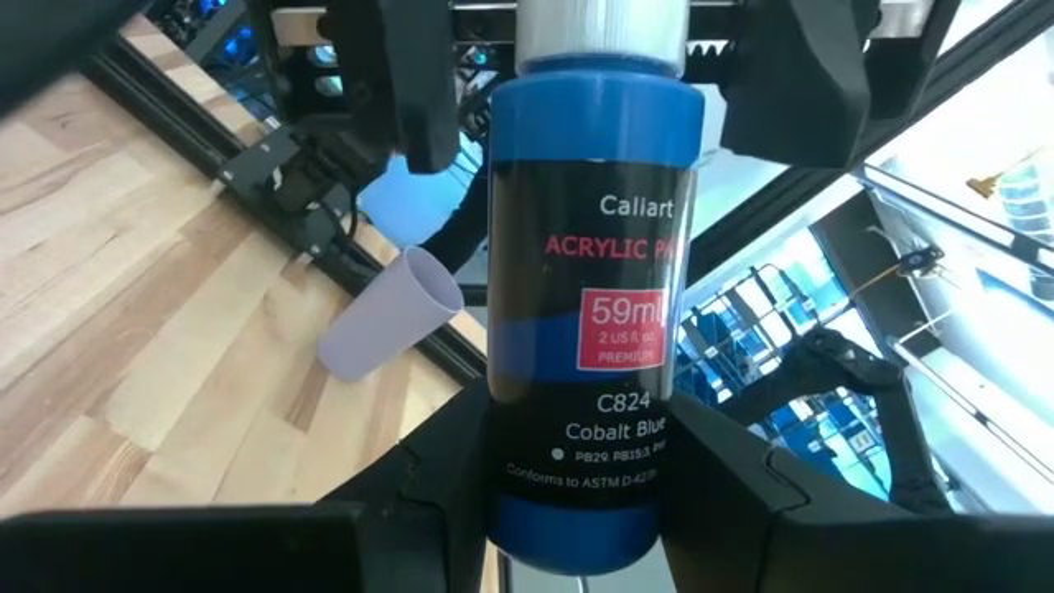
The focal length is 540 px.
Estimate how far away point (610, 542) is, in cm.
8.4
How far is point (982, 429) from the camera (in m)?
4.016
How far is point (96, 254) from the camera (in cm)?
37.5
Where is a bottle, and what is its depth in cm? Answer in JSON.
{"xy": [598, 114], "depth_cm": 7.4}
